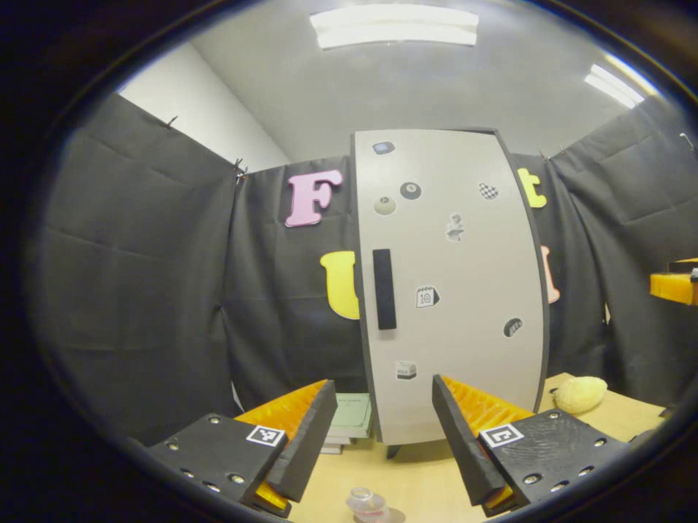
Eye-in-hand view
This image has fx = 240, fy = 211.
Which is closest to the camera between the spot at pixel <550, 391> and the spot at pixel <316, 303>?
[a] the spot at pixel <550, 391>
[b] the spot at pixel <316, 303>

a

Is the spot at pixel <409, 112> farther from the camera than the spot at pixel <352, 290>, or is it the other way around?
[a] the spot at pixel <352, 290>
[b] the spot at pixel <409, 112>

b

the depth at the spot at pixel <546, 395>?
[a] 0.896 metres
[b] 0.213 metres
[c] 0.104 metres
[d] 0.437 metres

d

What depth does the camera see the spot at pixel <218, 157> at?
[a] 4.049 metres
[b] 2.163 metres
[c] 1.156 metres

c

